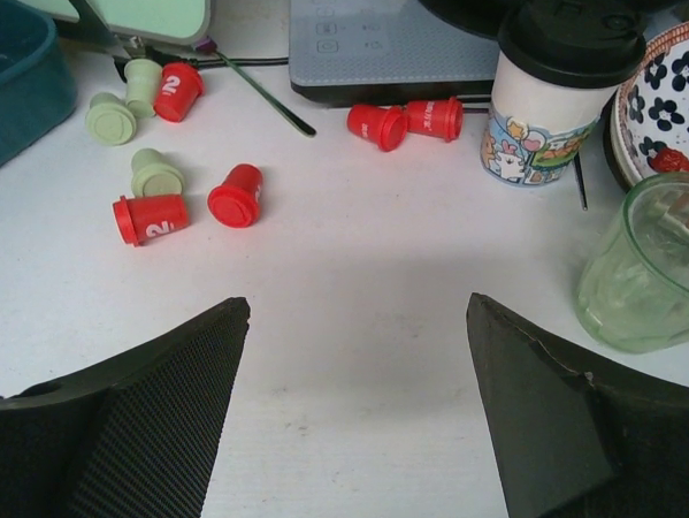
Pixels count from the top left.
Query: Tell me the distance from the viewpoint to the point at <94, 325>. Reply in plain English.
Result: Close to 30 centimetres.
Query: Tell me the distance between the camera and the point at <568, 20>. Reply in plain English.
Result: Somewhere near 26 centimetres.
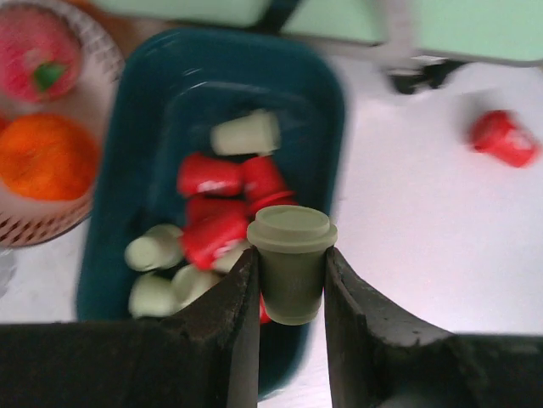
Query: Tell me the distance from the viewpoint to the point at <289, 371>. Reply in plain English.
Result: Close to 21 centimetres.
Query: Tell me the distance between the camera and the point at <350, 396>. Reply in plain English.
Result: Somewhere near 8 centimetres.
